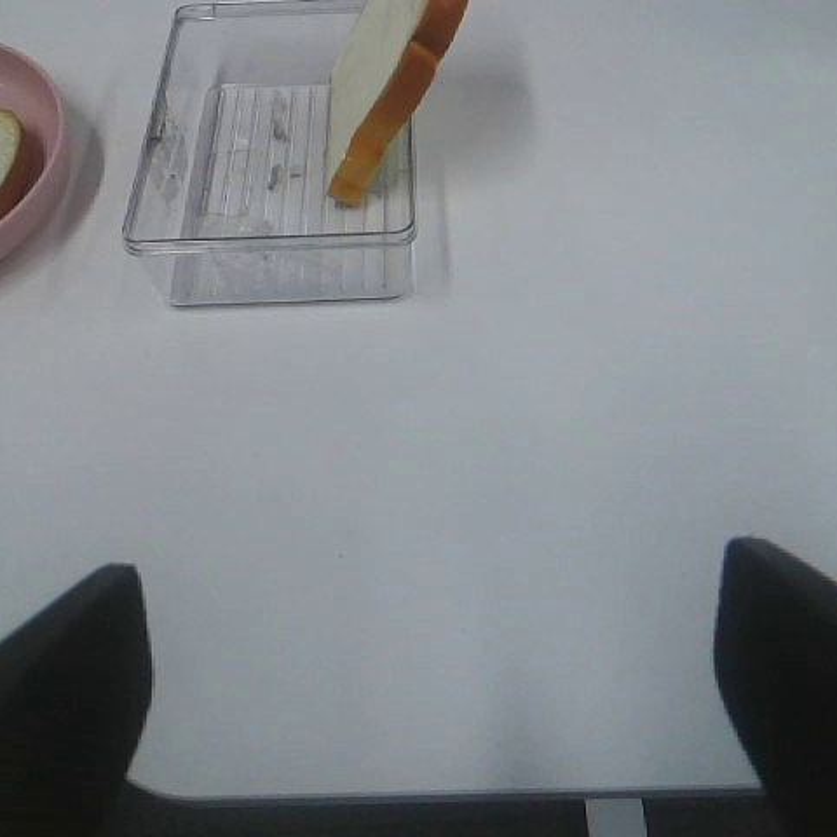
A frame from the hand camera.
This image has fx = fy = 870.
For alignment with the bread at (x=0, y=182), would you move the gripper left or right? Tell me briefly.
Left.
Distance the end effector must still advance to come level with the bread at (x=0, y=182)? A rough figure will do. Tell me briefly.
Something like 362mm.
